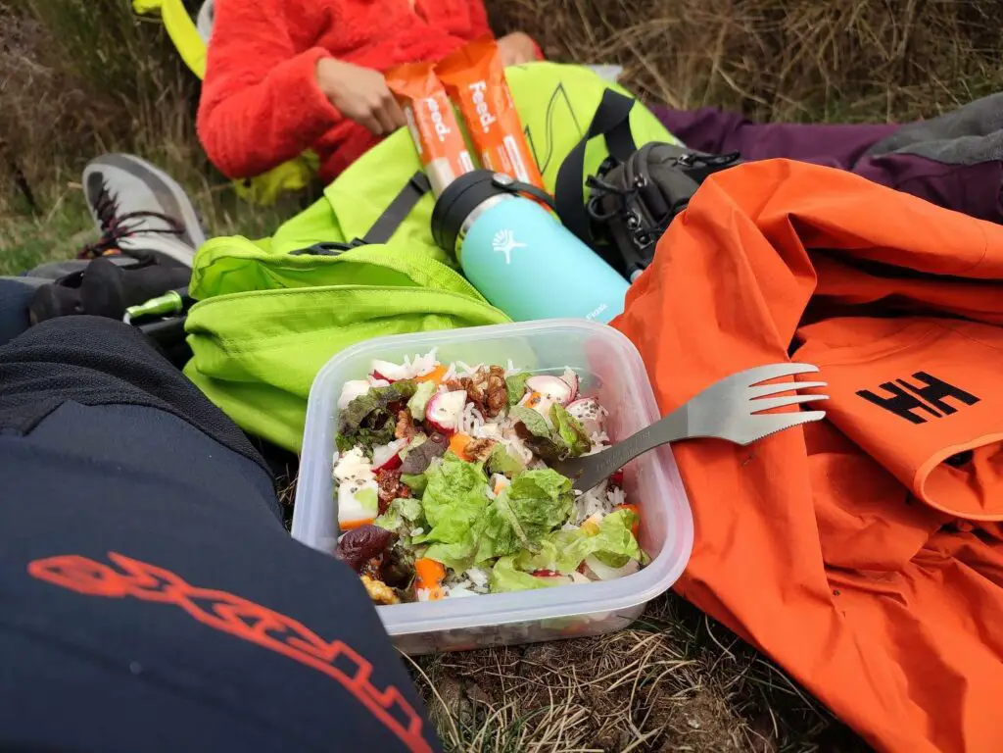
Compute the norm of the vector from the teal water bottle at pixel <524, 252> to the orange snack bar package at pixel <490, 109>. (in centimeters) Somewhere around 14.6 cm.
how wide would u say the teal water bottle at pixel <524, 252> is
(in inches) Looks like 3.0 in.
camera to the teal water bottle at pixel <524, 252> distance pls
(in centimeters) 57.1 cm.
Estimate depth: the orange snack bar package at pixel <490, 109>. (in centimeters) The camera is 65.4 cm from the orange snack bar package at pixel <490, 109>.
